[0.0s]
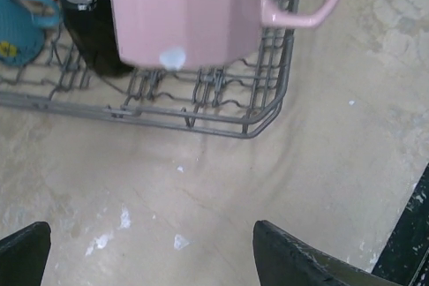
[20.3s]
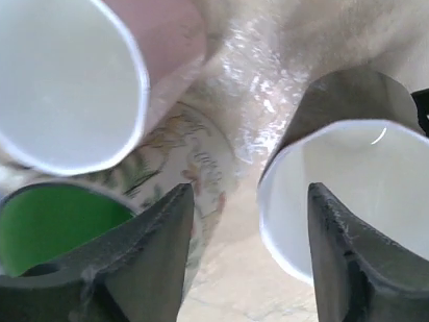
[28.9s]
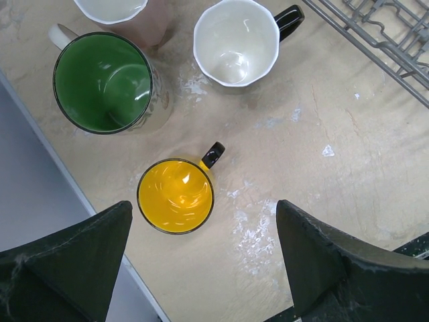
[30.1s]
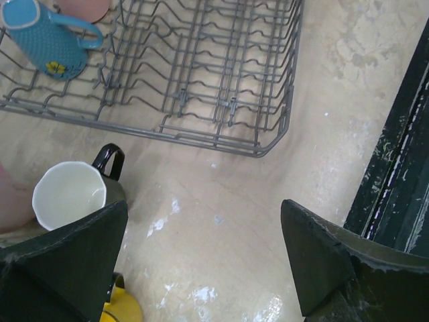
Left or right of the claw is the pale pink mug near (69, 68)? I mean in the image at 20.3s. left
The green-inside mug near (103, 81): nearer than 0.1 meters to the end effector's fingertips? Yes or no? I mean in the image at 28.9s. no
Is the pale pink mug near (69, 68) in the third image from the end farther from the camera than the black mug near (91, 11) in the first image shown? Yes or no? no
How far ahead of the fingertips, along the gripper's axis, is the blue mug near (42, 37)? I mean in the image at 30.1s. around 0.285 meters
